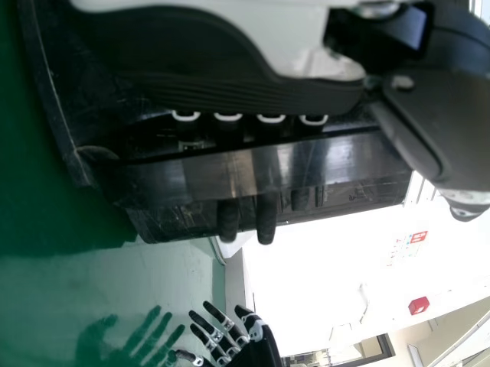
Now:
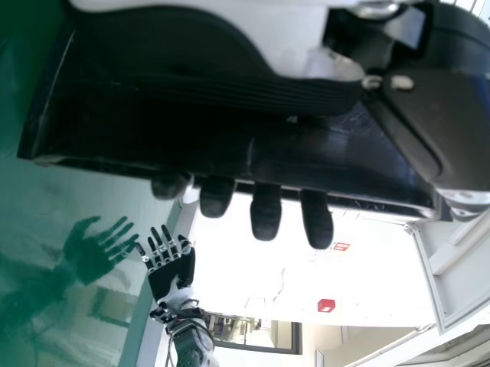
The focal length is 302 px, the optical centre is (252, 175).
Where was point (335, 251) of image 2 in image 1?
[413, 244]
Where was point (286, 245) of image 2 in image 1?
[356, 255]
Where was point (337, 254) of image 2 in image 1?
[416, 248]
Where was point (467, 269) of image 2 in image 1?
out of view
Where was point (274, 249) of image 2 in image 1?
[344, 263]
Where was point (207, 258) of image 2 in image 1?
[272, 302]
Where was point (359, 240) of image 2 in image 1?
[437, 220]
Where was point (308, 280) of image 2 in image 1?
[393, 286]
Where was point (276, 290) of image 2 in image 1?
[360, 310]
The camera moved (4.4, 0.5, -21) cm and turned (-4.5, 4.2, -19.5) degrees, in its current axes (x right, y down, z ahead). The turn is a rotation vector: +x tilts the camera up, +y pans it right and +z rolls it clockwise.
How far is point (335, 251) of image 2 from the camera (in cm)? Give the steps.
In image 1: (413, 244)
Lens distortion: too large to triangulate
Depth by eye ≈ 117.6 cm
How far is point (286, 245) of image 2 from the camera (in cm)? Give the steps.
In image 1: (356, 255)
Lens distortion: too large to triangulate
Depth by eye ≈ 116.6 cm
